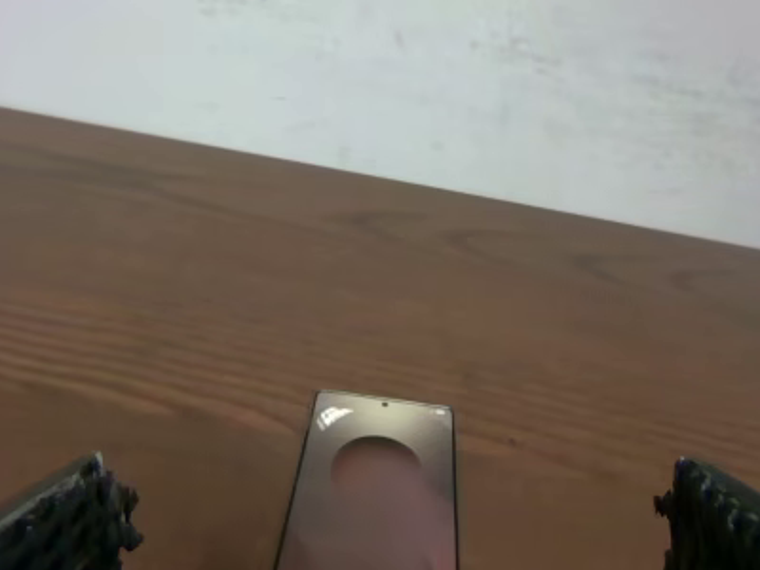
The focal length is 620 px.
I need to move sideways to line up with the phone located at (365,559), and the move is 19 mm to the left.
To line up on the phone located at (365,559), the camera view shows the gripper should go down.
